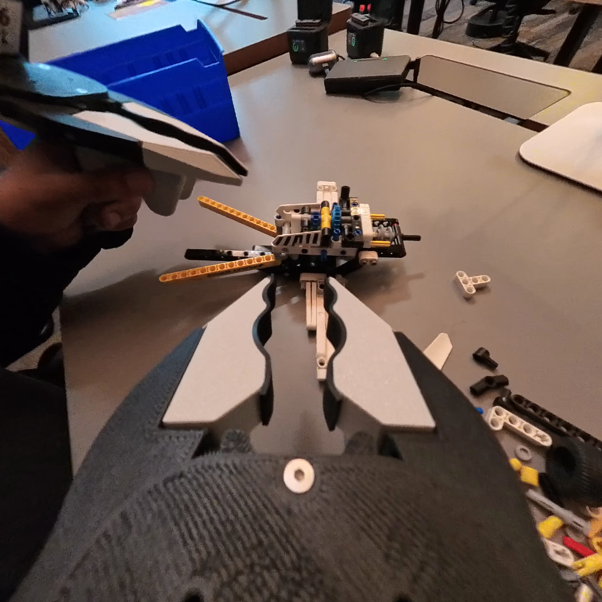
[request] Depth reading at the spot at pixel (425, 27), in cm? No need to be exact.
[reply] 233 cm
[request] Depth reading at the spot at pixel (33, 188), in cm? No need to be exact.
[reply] 18 cm
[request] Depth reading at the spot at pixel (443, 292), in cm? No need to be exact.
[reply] 22 cm
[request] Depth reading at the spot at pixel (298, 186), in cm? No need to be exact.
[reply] 32 cm
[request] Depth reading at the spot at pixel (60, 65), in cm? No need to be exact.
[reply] 40 cm
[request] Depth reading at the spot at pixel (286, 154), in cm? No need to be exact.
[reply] 36 cm
